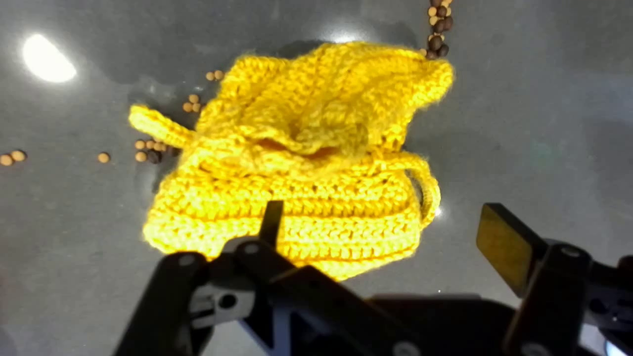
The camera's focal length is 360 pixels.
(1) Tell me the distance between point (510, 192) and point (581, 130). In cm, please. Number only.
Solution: 9.1
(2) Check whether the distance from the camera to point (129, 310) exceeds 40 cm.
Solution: no
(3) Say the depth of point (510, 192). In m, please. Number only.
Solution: 0.338
